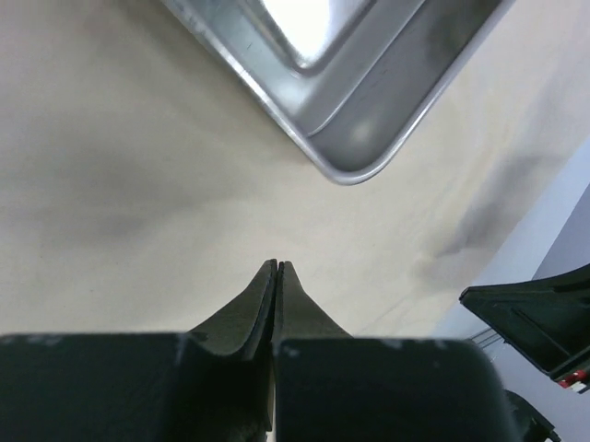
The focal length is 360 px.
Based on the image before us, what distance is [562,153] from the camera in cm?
42.7

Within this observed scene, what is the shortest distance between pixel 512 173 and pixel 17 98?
0.40 metres

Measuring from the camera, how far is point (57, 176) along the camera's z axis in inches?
5.31

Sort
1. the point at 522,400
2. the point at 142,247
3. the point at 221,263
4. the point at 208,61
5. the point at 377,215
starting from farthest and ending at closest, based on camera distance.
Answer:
1. the point at 522,400
2. the point at 377,215
3. the point at 221,263
4. the point at 142,247
5. the point at 208,61

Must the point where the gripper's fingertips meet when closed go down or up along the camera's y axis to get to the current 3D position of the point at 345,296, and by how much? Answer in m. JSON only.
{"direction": "down", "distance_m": 0.041}

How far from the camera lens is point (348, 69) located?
19.0 centimetres

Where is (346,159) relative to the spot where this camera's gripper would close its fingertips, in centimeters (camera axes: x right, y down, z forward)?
(3.1, -4.9, 2.7)

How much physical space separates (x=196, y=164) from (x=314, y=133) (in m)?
0.07

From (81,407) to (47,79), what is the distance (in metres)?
0.13

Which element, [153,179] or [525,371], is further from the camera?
[525,371]

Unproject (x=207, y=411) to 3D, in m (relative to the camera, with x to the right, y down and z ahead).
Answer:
(-0.010, 0.022, 0.043)

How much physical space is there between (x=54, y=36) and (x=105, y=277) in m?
0.10

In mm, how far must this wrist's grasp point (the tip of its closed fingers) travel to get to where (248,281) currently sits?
77

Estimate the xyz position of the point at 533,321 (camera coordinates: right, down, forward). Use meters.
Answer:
(0.187, 0.075, 0.279)

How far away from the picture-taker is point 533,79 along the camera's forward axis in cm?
30.3

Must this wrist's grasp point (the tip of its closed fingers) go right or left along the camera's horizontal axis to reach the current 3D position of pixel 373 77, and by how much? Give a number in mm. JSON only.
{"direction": "right", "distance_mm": 50}

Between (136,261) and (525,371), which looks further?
(525,371)

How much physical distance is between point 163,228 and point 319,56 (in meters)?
0.11

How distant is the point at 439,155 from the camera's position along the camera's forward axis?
0.901 feet

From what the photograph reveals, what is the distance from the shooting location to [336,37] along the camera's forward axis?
17.6cm

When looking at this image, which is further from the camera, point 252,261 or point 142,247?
point 252,261

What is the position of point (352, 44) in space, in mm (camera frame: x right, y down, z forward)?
(30, -92, 183)

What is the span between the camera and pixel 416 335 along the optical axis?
1.395 ft

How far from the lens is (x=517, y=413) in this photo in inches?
18.14

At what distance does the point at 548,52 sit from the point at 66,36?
0.35m

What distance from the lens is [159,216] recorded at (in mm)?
167

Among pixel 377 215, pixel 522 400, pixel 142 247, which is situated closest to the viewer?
pixel 142 247
